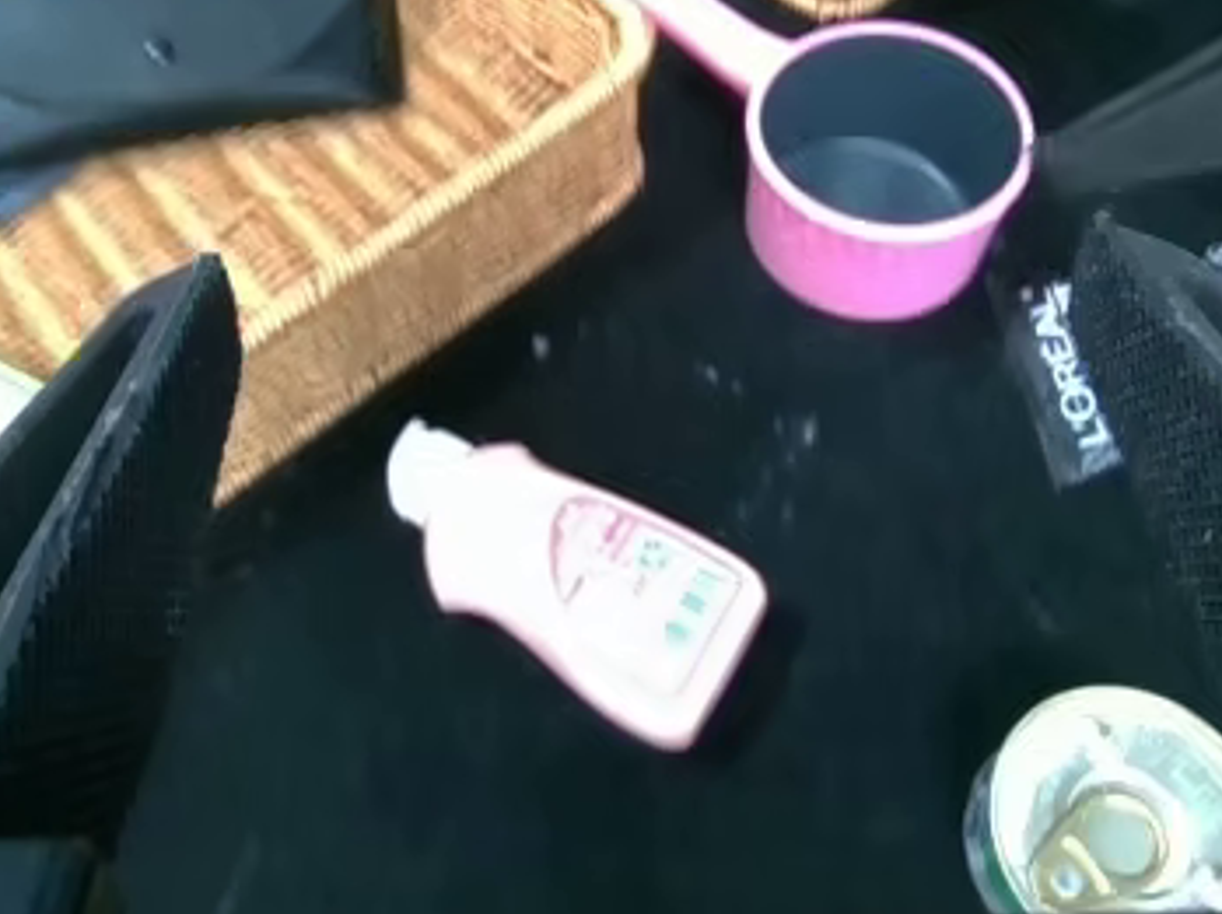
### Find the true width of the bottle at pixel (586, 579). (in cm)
I'd say 4.6 cm.

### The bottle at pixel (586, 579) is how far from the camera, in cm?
Roughly 30.4 cm.

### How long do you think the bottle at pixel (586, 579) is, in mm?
I'd say 114 mm.

